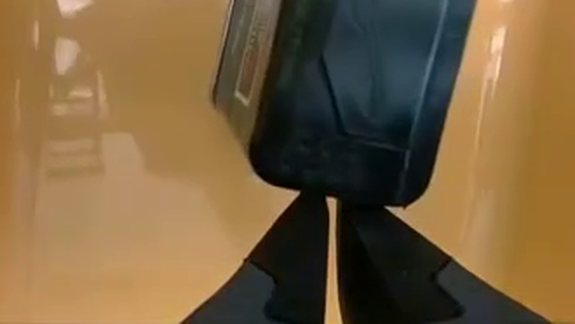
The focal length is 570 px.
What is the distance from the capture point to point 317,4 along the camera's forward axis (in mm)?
69

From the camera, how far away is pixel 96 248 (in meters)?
0.164

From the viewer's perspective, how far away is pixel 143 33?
15.2 centimetres

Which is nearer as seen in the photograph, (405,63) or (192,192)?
(405,63)

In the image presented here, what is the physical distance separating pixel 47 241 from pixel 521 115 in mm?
146

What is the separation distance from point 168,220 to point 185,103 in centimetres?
3.5

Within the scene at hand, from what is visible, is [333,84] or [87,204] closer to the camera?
[333,84]

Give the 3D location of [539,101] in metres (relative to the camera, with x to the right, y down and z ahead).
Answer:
(0.076, -0.018, 0.170)

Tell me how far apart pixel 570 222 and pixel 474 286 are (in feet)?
0.355

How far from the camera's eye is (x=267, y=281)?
69 millimetres

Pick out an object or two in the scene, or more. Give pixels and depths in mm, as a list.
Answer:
- dark grey box (359, 6): 70 mm

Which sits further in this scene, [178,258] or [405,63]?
[178,258]

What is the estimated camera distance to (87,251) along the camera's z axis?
0.539 ft

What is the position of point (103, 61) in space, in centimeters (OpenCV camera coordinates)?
(-5.0, -2.7, 15.2)

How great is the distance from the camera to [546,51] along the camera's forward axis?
0.546 feet

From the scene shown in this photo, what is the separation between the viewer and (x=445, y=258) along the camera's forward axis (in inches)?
3.02

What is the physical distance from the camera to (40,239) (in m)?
0.161

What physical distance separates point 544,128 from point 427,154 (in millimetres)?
108
